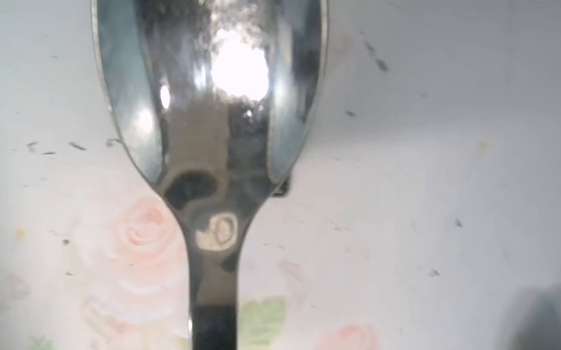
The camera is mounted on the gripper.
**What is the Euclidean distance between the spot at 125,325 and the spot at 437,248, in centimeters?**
Roughly 20.4 centimeters.

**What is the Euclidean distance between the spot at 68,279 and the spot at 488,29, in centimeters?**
Roughly 30.1 centimeters.

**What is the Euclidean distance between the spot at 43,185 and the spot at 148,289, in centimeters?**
Roughly 9.7 centimeters.

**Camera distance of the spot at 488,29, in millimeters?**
Roughly 247 millimeters.

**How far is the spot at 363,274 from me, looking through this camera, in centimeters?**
Roughly 22.2 centimeters.

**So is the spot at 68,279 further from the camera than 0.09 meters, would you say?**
Yes.

